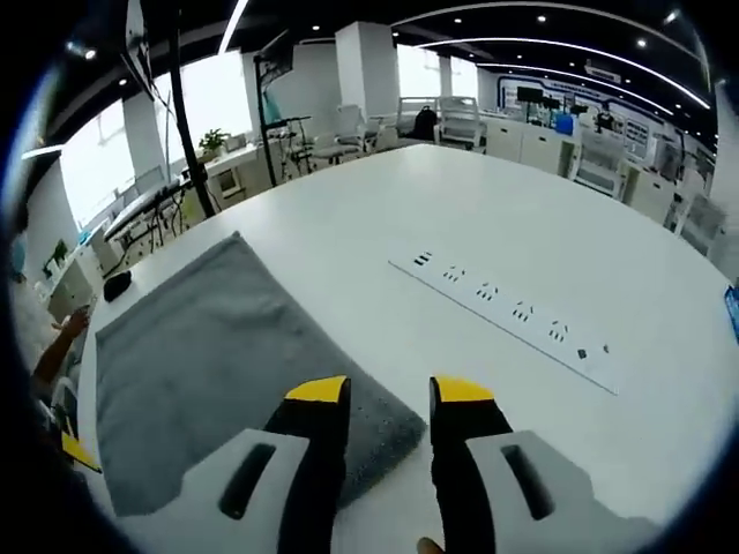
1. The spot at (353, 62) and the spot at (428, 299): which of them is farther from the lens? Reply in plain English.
In terms of distance to the camera, between the spot at (353, 62) and the spot at (428, 299) the larger belongs to the spot at (353, 62).
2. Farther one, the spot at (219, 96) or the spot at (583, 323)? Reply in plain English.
Between the spot at (219, 96) and the spot at (583, 323), the one lying at greater depth is the spot at (219, 96).
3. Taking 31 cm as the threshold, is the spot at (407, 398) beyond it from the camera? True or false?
false
